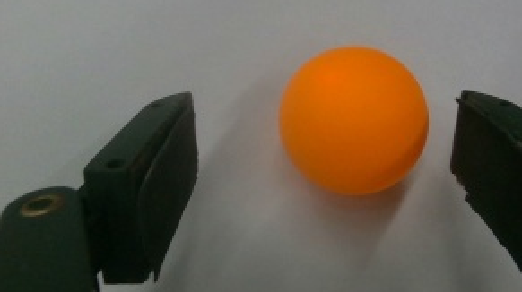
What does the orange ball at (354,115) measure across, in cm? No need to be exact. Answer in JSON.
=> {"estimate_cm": 4}
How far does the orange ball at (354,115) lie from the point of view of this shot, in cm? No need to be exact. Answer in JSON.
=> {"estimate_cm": 9}
